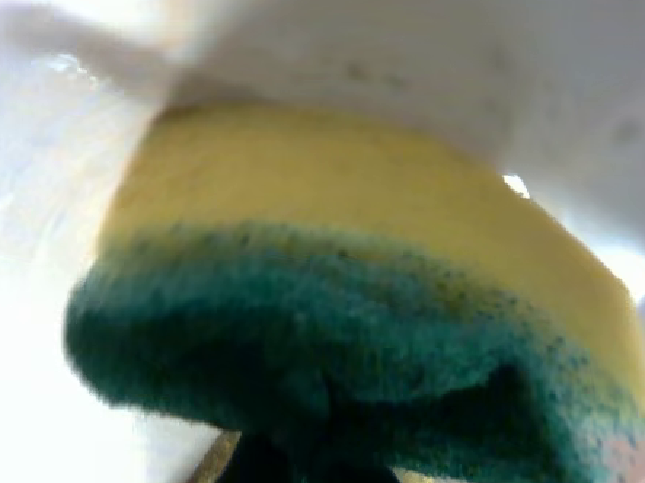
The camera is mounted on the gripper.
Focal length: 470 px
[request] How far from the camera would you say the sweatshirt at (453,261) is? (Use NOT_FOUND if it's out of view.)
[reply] NOT_FOUND
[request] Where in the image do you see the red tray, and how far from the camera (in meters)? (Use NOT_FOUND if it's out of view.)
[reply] NOT_FOUND
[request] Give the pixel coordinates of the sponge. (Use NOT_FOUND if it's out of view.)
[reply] (355,265)
